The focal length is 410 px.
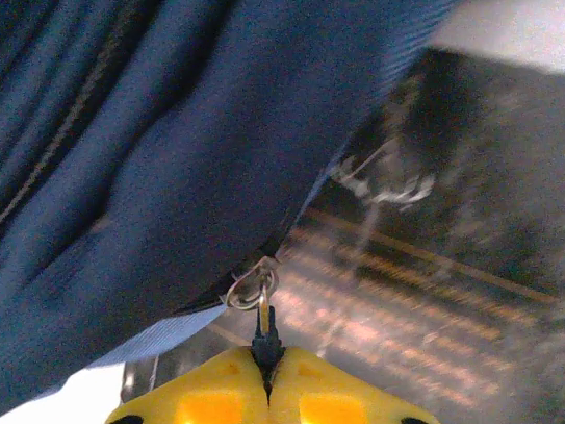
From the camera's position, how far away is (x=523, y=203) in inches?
3.99

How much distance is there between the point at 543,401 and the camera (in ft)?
0.357

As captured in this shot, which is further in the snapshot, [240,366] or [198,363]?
[198,363]

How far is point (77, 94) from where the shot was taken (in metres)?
0.111

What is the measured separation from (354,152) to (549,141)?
0.046 m

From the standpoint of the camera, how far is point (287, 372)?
0.077m

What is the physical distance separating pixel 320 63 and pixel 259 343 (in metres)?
0.064

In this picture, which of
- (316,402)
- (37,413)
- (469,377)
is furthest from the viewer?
(37,413)

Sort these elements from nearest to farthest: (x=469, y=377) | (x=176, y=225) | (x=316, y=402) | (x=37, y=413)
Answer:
(x=316, y=402)
(x=176, y=225)
(x=469, y=377)
(x=37, y=413)

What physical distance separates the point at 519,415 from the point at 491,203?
5.9 cm

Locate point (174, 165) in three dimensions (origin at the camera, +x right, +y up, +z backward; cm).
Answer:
(-2.5, 1.1, -9.3)

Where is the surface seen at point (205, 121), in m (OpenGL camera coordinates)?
(-0.018, 0.021, -0.094)

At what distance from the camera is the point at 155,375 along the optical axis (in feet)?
0.527

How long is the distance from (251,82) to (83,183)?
50 millimetres

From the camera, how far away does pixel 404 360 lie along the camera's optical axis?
121 mm

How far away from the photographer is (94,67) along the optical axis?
110mm

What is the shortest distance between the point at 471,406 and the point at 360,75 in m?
0.096

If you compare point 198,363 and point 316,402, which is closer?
point 316,402

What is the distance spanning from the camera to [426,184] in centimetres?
10.9

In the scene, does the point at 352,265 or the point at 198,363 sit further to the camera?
the point at 198,363

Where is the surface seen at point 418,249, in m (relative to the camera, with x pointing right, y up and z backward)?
(0.037, -0.010, -0.113)

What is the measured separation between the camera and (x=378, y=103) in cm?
10.7

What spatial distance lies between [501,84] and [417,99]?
0.73 inches
